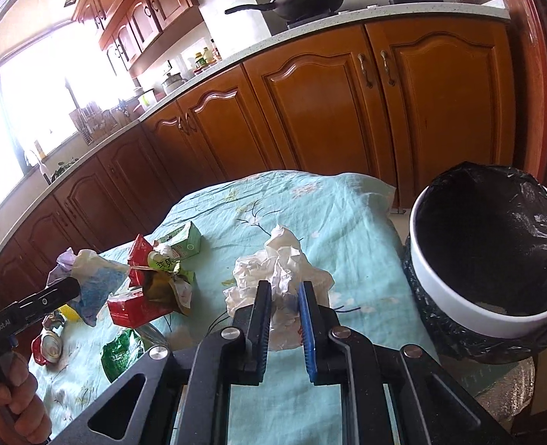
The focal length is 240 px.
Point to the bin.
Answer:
(497, 255)

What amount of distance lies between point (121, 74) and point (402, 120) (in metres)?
2.08

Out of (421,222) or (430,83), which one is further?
(430,83)

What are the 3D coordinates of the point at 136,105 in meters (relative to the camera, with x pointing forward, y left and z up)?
(1.507, 1.112, 0.940)

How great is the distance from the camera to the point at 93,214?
1.09 metres

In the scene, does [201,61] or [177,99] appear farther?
[201,61]

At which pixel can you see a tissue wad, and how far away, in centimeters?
(281, 270), 12.9 centimeters

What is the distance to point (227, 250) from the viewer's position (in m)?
0.33

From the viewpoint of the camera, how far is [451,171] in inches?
8.29

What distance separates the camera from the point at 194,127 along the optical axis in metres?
1.08

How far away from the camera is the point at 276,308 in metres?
0.12

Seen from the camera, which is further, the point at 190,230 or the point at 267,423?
the point at 190,230

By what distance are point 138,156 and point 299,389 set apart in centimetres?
154.6

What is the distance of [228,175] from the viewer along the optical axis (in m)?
1.21

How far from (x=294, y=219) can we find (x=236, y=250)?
8.9 cm

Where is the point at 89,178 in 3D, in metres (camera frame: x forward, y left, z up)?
(1.047, 1.066, 0.255)

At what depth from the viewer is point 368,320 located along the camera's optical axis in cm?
17.0

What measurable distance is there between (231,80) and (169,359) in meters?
0.97

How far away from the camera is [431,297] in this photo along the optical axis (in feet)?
0.51
